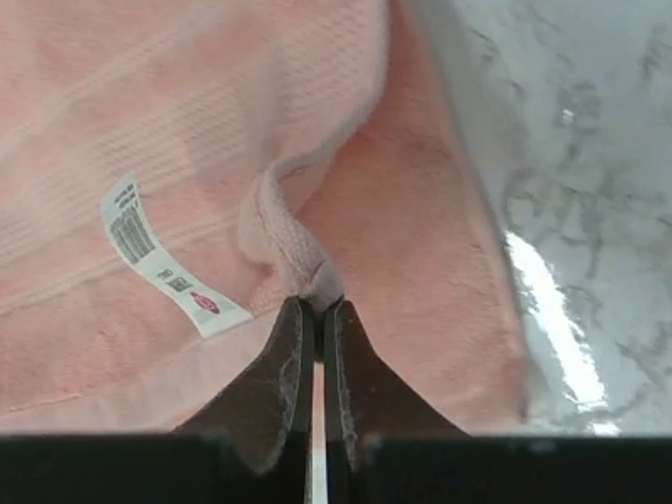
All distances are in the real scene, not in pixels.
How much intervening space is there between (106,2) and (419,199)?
0.13 meters

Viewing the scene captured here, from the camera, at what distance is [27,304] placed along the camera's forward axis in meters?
0.30

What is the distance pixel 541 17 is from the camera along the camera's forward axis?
165 mm

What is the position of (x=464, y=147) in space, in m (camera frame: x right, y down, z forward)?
(0.036, -0.030, 0.185)

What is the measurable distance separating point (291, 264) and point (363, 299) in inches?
2.47

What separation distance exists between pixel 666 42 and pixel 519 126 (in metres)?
0.04

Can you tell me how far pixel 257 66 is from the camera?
0.20m

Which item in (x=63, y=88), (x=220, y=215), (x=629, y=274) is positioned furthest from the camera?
(x=63, y=88)

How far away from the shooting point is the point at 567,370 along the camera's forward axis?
0.19 meters

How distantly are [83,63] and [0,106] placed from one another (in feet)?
0.19

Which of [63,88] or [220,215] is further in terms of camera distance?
[63,88]

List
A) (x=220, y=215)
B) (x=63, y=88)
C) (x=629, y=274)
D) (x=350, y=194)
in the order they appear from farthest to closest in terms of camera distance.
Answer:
(x=63, y=88) > (x=220, y=215) > (x=350, y=194) > (x=629, y=274)

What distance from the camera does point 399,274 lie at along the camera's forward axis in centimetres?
20.2

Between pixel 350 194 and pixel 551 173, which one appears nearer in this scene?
pixel 551 173

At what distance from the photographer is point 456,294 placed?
197 millimetres

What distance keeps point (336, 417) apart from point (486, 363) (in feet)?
0.40

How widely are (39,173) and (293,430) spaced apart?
229 millimetres

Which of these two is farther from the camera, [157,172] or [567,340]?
[157,172]

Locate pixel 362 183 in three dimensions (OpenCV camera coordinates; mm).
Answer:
(8, -21, 198)

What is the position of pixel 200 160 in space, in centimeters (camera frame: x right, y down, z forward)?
(-4.6, -3.2, 22.4)

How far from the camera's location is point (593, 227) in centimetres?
17.3

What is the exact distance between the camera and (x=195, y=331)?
25.1 centimetres

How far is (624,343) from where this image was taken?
0.584 feet
